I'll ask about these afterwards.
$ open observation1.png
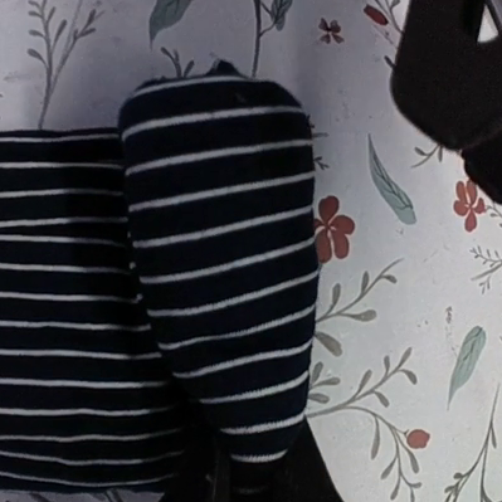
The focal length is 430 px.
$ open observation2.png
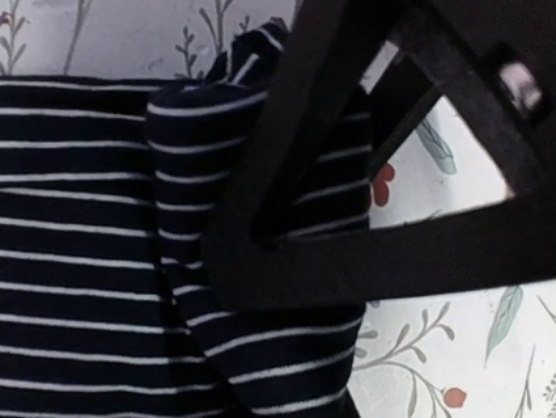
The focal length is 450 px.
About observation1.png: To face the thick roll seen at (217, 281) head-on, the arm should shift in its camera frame up.
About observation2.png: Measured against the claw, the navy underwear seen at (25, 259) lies left.
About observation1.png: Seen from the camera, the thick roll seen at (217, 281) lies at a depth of 7.2 centimeters.
